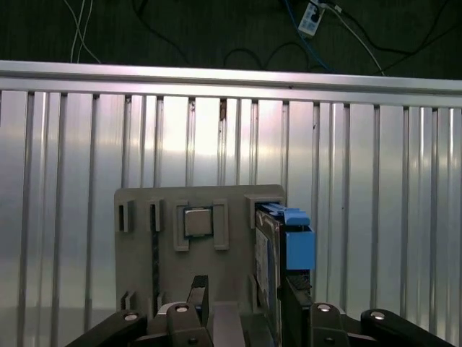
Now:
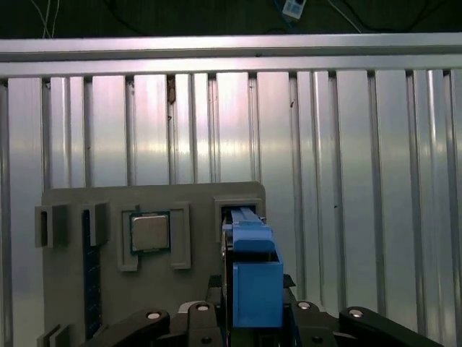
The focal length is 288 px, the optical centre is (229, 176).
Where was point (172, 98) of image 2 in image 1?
[223, 116]
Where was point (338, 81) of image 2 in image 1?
[351, 111]
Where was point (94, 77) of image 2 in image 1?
[165, 97]
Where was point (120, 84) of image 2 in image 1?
[185, 103]
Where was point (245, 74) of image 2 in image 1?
[280, 101]
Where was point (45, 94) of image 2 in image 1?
[126, 107]
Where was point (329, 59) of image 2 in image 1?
[345, 94]
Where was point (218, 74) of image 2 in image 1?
[260, 101]
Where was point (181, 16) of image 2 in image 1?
[204, 26]
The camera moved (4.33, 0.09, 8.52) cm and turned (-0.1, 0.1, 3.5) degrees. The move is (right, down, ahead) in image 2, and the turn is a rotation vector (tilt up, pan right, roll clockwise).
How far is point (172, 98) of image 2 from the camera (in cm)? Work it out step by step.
Same point in image 1: (223, 116)
Lens distortion: small
Without the rotation = (223, 116) rotated by (0.1, -0.1, -3.5) degrees = (219, 116)
Parallax in x = 219 - 172 = 47 px
Pixels from centre = 219 - 229 = -10 px
Depth = (focal length * move right - pixels from centre * move ahead) / parallax = (288 * 4.33 - (-10) * 8.52) / 47 = (1247.04 - (-85.2)) / 47 = 1332.24 / 47 = 28.3 cm
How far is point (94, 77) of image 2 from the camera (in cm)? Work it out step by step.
Same point in image 1: (165, 97)
Lens distortion: small
Without the rotation = (165, 97) rotated by (0.1, -0.1, -3.5) degrees = (160, 101)
Parallax in x = 160 - 94 = 66 px
Pixels from centre = 160 - 229 = -69 px
Depth = (focal length * move right - pixels from centre * move ahead) / parallax = (288 * 4.33 - (-69) * 8.52) / 66 = (1247.04 - (-587.88)) / 66 = 1834.92 / 66 = 27.8 cm
